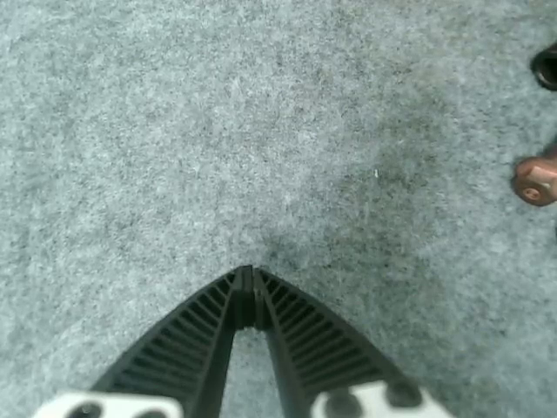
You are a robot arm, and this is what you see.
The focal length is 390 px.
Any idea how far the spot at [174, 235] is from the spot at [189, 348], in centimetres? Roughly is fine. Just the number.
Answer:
8
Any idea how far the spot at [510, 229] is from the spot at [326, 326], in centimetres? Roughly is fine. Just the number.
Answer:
10
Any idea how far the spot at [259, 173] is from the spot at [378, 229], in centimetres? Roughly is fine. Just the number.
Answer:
5
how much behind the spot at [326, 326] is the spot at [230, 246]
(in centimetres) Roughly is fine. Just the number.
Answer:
6
